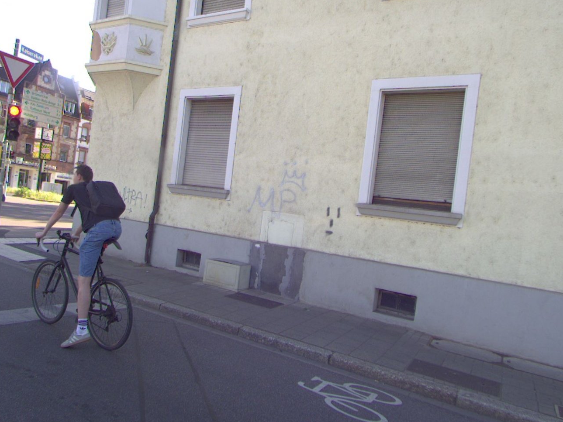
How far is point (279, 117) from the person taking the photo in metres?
7.66

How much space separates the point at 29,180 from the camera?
193ft

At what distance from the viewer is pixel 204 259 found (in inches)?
323

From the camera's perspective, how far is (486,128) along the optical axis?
20.2 ft

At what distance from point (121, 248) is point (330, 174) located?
393 cm

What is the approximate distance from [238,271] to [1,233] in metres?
8.04

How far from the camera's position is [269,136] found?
778 centimetres

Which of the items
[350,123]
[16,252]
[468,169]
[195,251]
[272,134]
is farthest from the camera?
[16,252]

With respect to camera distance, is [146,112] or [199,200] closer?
[199,200]

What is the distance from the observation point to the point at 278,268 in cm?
745

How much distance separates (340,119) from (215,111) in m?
2.72

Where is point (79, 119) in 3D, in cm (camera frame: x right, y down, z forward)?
(-3094, -1343, 6412)

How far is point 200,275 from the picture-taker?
8.22 meters

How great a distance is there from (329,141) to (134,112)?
4726 mm

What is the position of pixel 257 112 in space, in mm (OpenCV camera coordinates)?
(-460, -1747, 7916)

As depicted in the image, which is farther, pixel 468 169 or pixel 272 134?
pixel 272 134

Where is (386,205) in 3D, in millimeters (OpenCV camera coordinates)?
(1651, -86, 6941)

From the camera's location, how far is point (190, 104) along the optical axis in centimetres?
882

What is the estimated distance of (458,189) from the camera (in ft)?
20.6

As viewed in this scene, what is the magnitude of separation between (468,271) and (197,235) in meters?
4.78

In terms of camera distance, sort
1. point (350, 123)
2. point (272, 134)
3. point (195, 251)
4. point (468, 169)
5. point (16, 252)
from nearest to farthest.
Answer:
point (468, 169), point (350, 123), point (272, 134), point (195, 251), point (16, 252)

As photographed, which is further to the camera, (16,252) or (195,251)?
(16,252)

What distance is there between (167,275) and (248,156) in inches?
105
